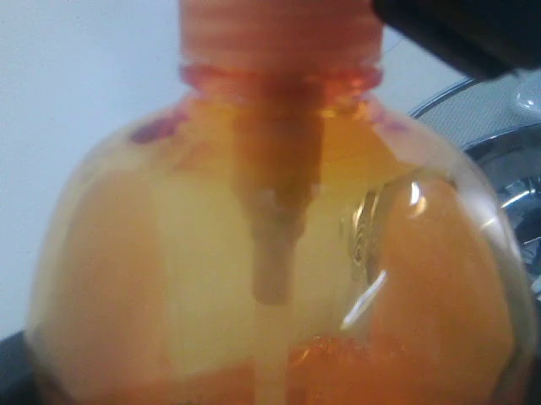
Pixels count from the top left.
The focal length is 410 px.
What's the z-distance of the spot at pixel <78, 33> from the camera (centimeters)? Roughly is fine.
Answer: About 36 cm
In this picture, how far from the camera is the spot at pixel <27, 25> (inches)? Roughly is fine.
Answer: About 13 in
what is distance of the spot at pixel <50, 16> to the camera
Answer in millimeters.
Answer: About 346 mm
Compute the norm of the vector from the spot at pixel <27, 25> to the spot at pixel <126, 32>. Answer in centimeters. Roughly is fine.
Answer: About 8 cm
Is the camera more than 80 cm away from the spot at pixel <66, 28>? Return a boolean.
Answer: False
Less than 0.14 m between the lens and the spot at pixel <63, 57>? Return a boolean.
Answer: False
